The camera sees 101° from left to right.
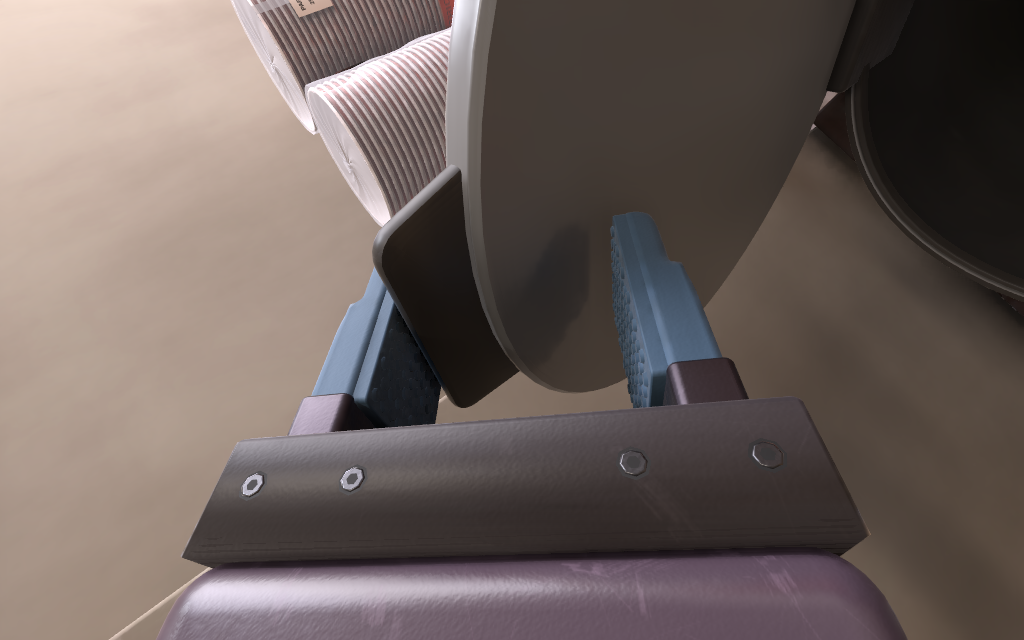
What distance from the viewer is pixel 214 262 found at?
0.72m

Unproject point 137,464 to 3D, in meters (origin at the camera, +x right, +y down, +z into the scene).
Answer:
(-0.541, 0.209, 0.611)

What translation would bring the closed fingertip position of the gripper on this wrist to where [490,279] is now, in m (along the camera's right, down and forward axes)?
(-0.008, 0.002, -0.022)

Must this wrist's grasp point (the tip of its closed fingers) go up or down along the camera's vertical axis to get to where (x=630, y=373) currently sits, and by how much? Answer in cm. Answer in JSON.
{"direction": "down", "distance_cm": 2.6}

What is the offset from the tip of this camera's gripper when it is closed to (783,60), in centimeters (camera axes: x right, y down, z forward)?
(10.8, -9.4, 4.2)

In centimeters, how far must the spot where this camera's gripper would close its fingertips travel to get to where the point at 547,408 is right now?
29.5

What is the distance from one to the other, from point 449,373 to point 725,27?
13.6 centimetres

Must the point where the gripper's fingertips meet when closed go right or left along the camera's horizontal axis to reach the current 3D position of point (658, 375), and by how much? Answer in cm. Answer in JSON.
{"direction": "right", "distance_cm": 2.4}

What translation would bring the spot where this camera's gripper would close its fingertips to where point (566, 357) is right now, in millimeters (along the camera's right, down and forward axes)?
(18, 27, 28)

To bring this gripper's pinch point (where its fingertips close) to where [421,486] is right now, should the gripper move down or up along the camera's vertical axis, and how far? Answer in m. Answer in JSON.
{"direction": "down", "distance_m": 0.038}

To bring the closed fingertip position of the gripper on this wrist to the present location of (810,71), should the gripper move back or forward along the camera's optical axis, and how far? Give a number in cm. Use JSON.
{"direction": "forward", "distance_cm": 6.9}

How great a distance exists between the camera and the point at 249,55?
2.870 feet

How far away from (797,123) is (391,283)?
23.7cm

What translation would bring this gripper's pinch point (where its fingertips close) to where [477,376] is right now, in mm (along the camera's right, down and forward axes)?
(-13, 30, 1)

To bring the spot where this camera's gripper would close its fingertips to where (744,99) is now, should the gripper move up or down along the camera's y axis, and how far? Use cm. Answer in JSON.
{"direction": "up", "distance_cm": 7.3}

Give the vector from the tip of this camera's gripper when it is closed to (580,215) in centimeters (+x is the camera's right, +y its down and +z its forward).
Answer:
(1.7, -1.8, -0.7)

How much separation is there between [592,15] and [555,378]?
112 millimetres

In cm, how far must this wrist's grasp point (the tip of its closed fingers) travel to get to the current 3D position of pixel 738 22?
10.9

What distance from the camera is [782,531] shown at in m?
0.05

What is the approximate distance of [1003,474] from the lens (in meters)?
0.45
